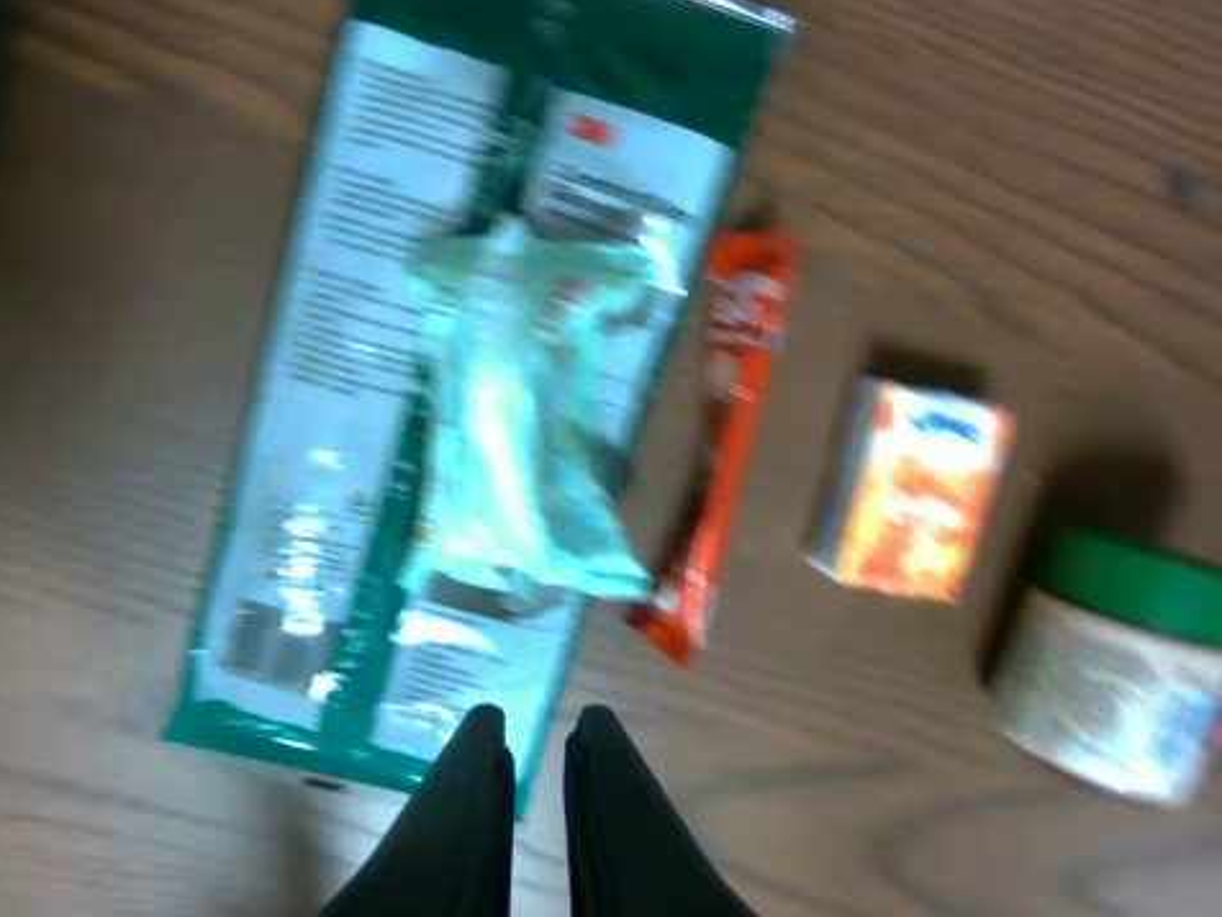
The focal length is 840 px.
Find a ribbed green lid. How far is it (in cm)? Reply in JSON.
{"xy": [1187, 599], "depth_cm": 27.5}
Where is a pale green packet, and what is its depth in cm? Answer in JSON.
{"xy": [337, 674], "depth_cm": 30.1}
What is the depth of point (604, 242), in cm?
27.8
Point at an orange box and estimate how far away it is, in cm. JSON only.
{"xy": [925, 450], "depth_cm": 29.0}
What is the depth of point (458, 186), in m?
0.270
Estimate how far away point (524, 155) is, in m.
0.270
